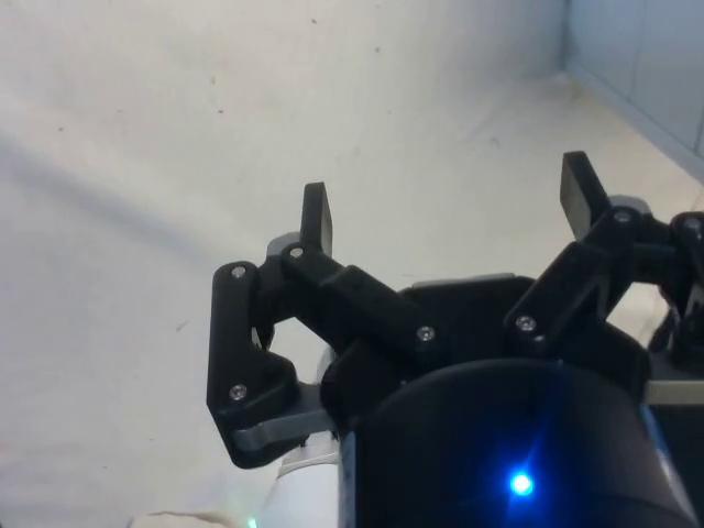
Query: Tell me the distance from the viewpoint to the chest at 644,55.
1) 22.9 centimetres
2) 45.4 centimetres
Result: 2
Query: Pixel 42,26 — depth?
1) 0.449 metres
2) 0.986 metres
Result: 1
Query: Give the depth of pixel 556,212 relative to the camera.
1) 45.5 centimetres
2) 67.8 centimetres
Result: 2
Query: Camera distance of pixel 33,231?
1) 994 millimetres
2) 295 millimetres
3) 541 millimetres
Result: 3
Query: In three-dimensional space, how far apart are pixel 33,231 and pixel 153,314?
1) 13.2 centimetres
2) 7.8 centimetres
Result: 1
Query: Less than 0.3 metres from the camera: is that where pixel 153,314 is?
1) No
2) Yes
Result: 1
